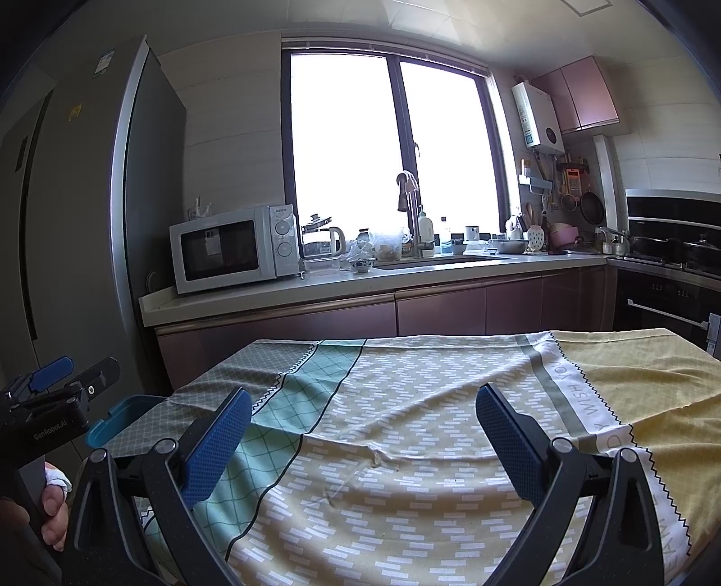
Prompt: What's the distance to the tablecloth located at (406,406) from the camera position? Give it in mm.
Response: approximately 296 mm

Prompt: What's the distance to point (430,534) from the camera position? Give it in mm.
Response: approximately 140 mm

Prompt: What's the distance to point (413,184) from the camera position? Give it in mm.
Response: approximately 1125 mm

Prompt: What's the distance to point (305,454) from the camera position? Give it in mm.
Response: approximately 236 mm

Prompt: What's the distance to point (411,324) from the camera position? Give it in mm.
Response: approximately 831 mm

